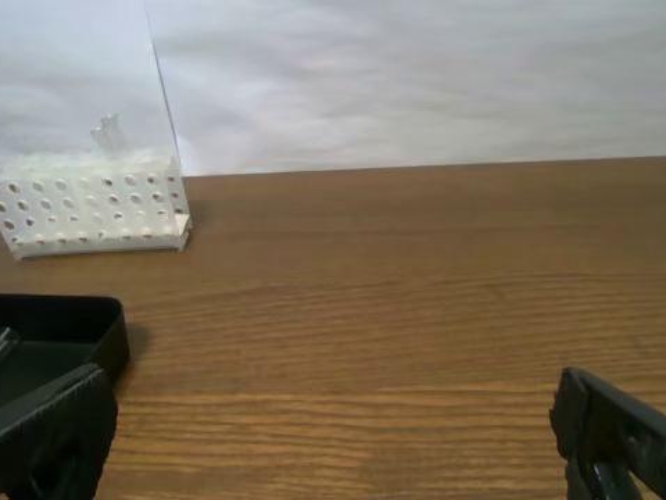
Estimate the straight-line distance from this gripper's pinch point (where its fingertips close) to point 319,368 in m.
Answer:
0.23

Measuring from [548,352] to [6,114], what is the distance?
2.245 feet

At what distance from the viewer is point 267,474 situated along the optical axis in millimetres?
260

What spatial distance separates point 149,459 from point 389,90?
479mm

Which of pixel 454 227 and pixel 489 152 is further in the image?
pixel 489 152

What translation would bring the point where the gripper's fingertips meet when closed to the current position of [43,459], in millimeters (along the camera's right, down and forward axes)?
(-49, 4, -23)

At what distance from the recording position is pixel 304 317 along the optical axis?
0.37 meters

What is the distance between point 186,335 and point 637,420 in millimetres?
335

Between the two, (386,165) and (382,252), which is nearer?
(382,252)

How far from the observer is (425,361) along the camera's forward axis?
0.33 metres

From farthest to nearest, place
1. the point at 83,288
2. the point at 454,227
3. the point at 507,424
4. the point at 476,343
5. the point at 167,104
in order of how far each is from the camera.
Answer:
the point at 167,104, the point at 454,227, the point at 83,288, the point at 476,343, the point at 507,424

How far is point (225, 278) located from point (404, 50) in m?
0.35

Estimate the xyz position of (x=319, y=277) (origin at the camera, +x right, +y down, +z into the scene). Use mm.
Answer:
(-12, 25, 419)

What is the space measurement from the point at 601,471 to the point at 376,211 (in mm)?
446

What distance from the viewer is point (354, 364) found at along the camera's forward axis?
327 mm

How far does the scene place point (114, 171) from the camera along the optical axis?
17.03 inches

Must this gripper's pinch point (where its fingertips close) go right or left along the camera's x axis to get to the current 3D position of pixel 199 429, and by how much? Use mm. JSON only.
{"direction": "left", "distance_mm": 85}

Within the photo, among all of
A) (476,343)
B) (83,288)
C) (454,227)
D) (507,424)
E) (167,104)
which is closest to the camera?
(507,424)

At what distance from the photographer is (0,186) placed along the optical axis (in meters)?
0.44

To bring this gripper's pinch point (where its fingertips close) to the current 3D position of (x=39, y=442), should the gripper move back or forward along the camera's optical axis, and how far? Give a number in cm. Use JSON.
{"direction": "back", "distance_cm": 2.4}

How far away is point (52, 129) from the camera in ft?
1.96

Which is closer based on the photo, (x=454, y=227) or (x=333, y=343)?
(x=333, y=343)

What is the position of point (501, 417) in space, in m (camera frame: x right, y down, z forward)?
(0.106, 0.105, 0.284)

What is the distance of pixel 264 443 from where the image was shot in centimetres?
27.6

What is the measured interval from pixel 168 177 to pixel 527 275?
1.154 feet

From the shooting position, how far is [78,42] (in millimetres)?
542

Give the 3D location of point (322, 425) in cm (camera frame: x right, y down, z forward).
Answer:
(-0.7, 11.1, 28.5)
